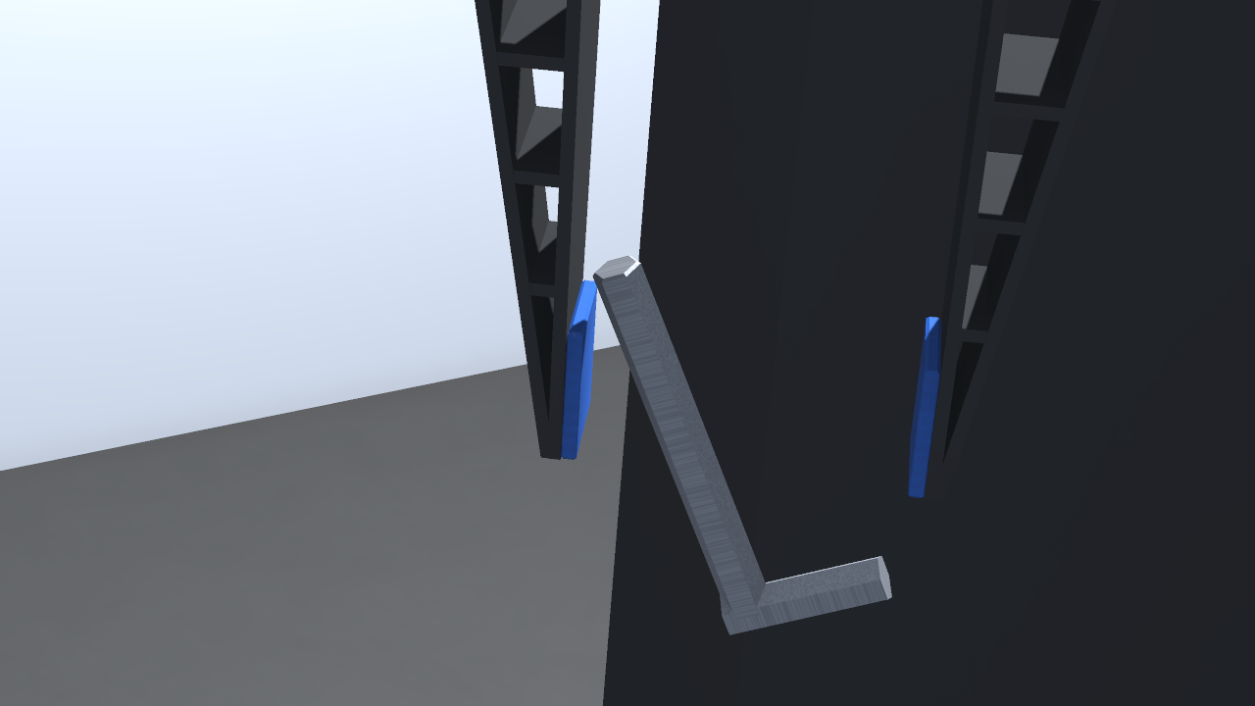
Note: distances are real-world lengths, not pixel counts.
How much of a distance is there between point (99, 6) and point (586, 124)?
2.082 m

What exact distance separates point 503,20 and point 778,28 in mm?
432

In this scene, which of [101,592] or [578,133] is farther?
[101,592]

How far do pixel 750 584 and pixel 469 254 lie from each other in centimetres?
231.9

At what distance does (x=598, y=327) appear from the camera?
9.335 ft

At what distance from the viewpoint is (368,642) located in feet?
7.695

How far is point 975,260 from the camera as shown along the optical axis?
33.96 inches

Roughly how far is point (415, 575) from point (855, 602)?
2059 millimetres

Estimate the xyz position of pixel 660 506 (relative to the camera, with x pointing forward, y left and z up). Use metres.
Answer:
(0.903, -0.011, -0.052)

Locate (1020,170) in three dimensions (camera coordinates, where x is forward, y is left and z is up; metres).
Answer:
(0.378, -0.056, 0.026)

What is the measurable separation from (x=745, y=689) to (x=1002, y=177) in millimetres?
533

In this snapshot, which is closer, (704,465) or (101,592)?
(704,465)

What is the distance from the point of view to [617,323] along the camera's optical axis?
1.273 feet

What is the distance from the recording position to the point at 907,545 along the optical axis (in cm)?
90.7

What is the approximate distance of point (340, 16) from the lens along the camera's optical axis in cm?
251.6

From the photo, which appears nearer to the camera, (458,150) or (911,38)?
(911,38)

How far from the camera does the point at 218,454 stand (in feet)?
8.565

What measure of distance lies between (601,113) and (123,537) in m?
0.659

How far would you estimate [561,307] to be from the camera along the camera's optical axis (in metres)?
0.380

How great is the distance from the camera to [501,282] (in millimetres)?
2753

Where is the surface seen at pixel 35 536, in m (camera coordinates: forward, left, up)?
(2.458, 0.548, -0.170)

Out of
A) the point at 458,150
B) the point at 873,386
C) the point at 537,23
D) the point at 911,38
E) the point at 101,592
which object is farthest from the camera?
the point at 458,150

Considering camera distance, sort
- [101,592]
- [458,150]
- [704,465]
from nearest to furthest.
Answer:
[704,465], [101,592], [458,150]
